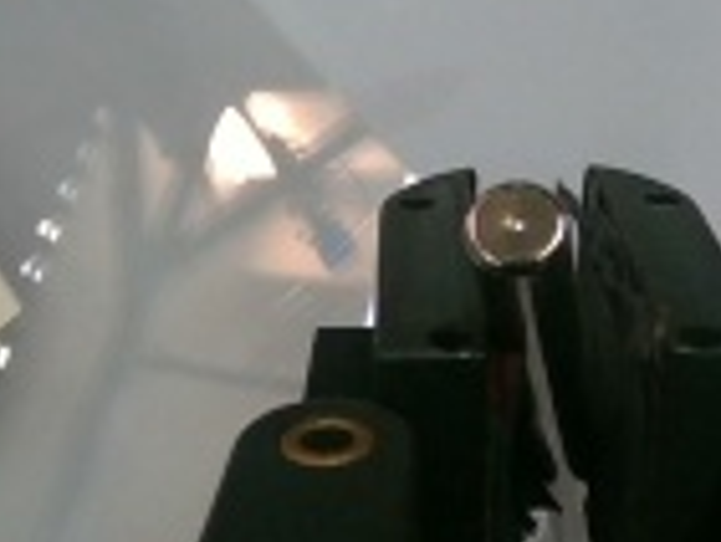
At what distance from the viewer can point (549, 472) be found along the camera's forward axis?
0.094 metres

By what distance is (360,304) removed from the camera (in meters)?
0.175

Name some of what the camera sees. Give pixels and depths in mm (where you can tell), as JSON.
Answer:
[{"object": "round silver stud", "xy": [513, 227], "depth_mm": 96}, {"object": "acrylic sheet", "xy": [79, 130]}]

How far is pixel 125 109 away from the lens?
0.680ft

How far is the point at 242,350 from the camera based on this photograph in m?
0.176

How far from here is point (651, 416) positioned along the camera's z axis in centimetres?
7.8

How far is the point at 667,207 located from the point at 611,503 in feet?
0.092

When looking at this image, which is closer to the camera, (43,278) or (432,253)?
(432,253)

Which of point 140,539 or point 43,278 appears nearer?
point 140,539

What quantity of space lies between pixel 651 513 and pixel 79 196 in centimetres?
14.2

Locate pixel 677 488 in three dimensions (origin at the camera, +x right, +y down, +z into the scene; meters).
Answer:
(0.023, 0.016, 0.079)

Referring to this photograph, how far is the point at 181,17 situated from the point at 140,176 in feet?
0.121

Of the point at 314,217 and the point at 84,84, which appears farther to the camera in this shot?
the point at 84,84

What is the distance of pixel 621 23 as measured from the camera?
191 mm

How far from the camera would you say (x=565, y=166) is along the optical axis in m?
0.179

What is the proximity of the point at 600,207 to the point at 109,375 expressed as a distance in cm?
10.3

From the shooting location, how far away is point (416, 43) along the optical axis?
0.655 feet

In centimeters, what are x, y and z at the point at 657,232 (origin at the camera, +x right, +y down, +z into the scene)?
(2.5, -0.3, 9.3)
